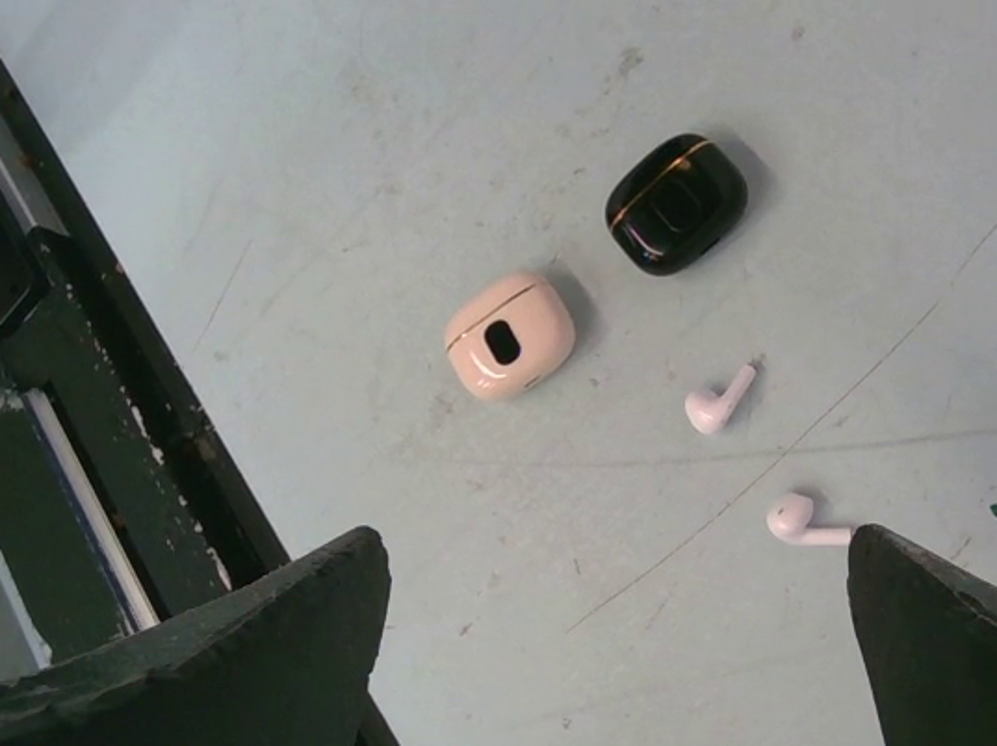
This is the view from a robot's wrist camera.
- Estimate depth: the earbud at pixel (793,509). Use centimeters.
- 29.2 centimeters
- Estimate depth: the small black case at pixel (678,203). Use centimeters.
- 30.5 centimeters
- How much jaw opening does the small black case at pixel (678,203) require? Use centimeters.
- 5.2 centimeters
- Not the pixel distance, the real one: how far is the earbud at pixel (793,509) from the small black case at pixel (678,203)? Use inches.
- 4.9 inches
